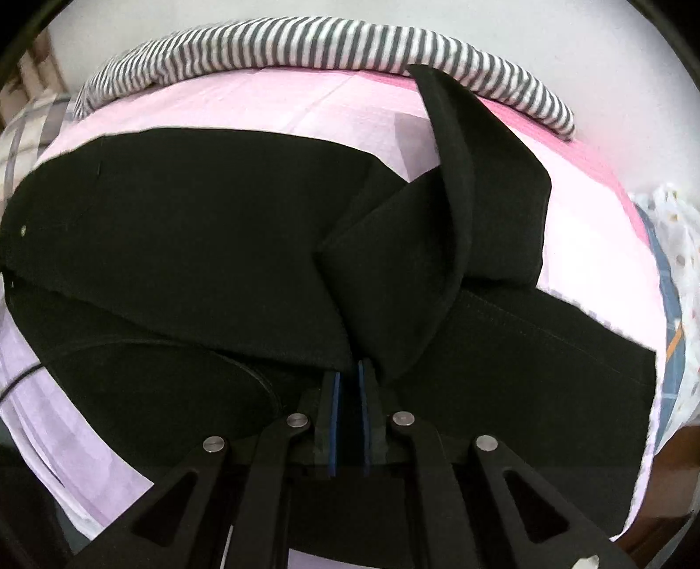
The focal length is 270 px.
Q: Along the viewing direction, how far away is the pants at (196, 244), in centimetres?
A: around 13.6 cm
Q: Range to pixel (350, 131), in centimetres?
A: around 22.2 cm
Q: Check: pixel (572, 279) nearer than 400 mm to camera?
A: yes
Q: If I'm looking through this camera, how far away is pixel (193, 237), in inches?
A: around 5.4 in
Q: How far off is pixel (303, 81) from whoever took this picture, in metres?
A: around 0.272 m
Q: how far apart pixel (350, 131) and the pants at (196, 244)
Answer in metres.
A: around 0.171 m
